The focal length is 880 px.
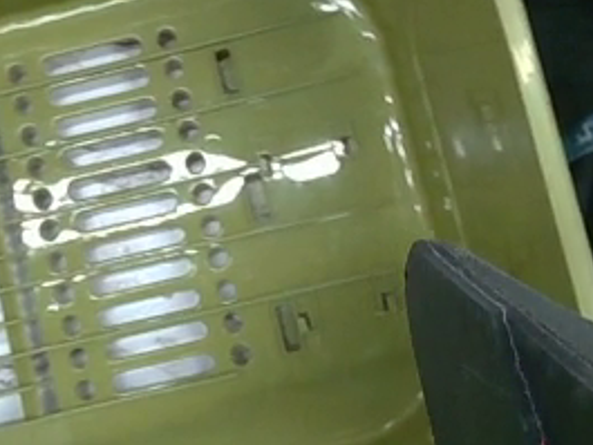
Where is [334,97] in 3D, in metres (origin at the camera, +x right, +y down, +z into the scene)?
(0.018, -0.061, 0.428)

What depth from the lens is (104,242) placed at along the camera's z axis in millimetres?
423

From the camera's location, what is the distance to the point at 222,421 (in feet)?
1.384

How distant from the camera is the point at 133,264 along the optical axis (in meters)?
0.423

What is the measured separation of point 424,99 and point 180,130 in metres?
0.118

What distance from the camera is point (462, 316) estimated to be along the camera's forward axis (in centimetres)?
12.5

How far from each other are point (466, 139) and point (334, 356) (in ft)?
0.437

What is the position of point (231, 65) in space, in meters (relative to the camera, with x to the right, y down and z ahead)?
(-0.032, -0.077, 0.426)

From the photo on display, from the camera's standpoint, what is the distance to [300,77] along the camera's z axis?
16.84 inches

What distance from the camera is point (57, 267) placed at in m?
0.421

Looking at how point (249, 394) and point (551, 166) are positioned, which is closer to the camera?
point (551, 166)

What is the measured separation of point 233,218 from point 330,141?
5.9cm

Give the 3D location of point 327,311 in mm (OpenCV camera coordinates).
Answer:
(14, 42, 427)

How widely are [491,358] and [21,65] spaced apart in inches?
14.09

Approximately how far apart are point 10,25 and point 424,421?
0.893ft

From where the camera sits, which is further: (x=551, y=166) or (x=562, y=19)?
(x=562, y=19)

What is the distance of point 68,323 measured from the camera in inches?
16.55

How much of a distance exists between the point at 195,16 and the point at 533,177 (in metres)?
0.202

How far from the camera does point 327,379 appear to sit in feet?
1.396

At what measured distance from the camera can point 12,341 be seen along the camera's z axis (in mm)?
418
